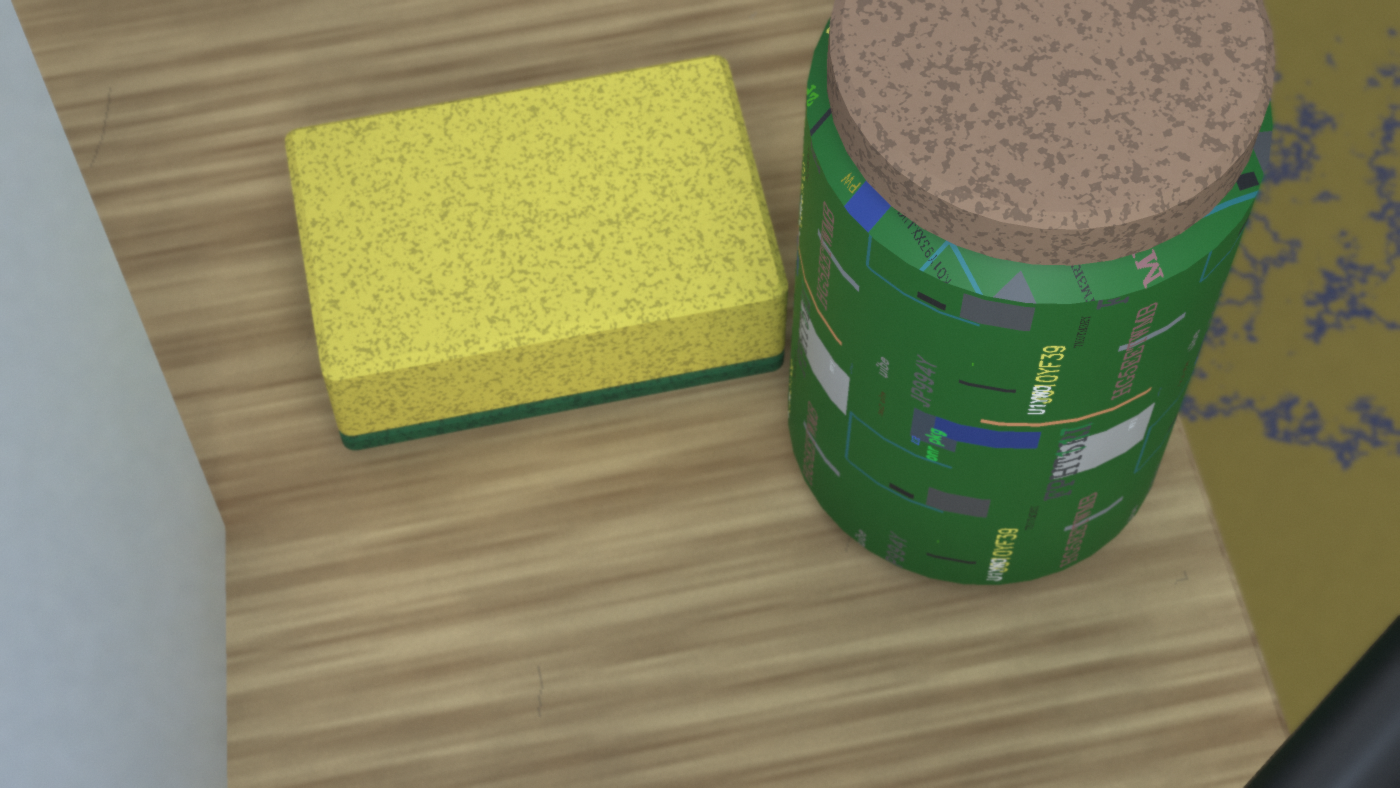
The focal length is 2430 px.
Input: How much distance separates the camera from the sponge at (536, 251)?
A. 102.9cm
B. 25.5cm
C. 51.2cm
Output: C. 51.2cm
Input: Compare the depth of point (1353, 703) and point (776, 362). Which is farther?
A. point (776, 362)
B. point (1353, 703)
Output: A. point (776, 362)
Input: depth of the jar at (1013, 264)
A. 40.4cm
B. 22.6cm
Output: A. 40.4cm
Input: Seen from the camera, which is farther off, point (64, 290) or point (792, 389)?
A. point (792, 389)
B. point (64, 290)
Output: A. point (792, 389)
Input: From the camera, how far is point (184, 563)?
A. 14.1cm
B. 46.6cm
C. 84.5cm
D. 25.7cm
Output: B. 46.6cm
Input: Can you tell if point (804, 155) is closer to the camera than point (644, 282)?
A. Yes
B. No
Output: A. Yes
